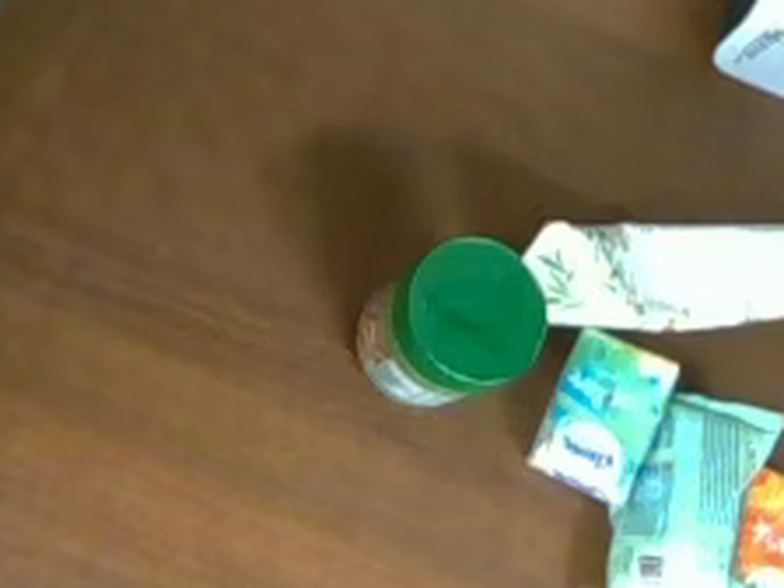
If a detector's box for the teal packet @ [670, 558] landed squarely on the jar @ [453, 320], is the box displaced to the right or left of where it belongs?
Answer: left
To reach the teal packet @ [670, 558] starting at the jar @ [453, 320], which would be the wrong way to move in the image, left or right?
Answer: left
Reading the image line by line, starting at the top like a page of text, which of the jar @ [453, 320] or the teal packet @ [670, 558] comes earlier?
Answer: the jar
